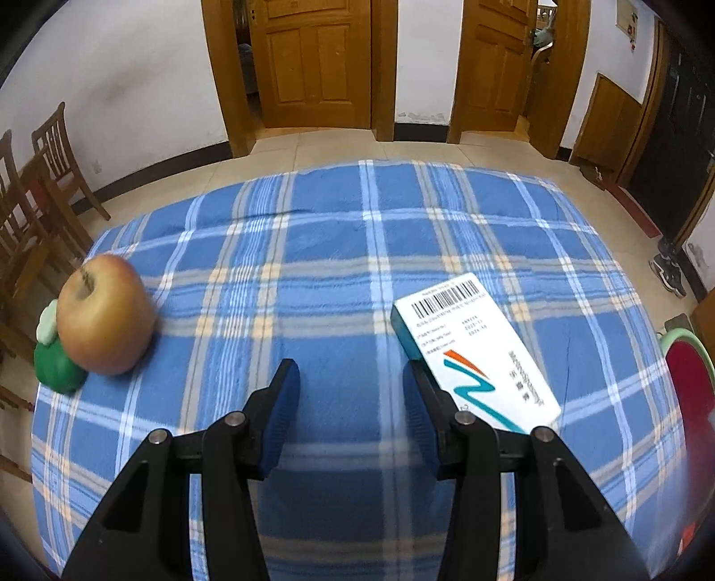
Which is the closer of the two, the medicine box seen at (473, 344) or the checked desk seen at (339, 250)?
The medicine box is in front.
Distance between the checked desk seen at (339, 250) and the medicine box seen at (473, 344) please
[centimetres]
approx 10.0 centimetres
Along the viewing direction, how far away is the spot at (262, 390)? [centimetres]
9.2 centimetres from the camera.
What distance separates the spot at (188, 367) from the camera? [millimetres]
I'd say 128 millimetres.
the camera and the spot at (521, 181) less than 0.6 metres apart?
Yep
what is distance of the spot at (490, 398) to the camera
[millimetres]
Roughly 97 millimetres from the viewpoint.
